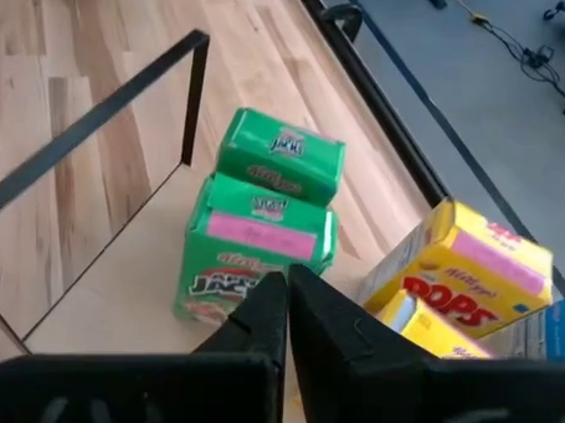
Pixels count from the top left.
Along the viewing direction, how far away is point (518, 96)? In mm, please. 2565 mm
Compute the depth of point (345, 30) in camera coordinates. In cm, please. 68.5 cm
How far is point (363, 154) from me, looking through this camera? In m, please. 0.522 m
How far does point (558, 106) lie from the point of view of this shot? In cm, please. 262.6 cm
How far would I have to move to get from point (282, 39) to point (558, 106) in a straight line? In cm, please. 266.6 cm
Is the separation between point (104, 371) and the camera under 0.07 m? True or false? true
